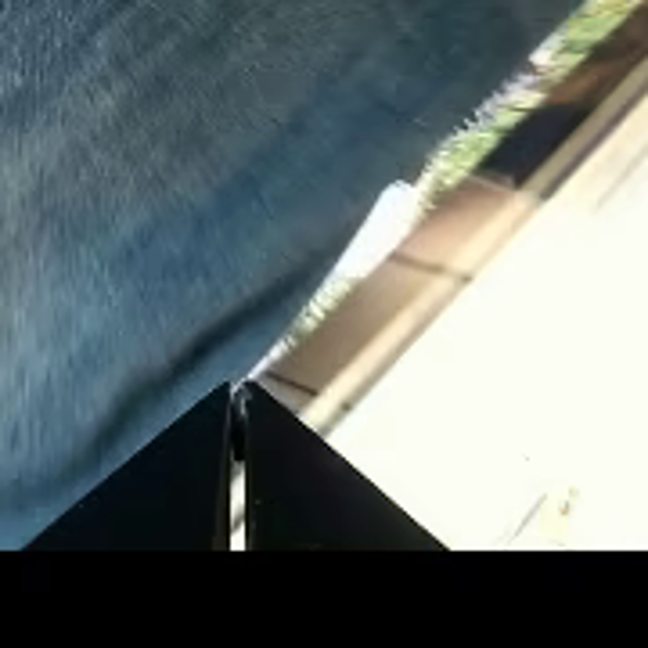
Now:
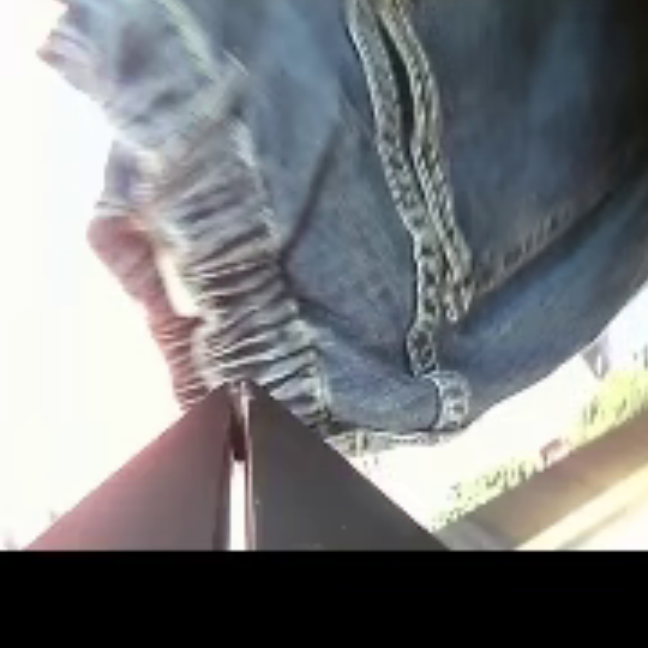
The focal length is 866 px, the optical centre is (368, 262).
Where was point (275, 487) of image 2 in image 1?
on the gripper
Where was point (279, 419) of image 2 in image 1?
on the gripper
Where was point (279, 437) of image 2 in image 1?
on the gripper
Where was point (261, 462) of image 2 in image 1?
on the gripper
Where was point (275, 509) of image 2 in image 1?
on the gripper
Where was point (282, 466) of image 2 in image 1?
on the gripper
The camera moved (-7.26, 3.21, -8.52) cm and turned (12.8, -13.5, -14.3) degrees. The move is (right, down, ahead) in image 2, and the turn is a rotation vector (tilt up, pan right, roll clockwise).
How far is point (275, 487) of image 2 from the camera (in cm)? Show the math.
Match in image 1: it moves with the camera, so can't triangulate
Depth ≈ 11.5 cm
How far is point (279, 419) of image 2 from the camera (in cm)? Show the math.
Match in image 1: it moves with the camera, so can't triangulate
Depth ≈ 14.1 cm
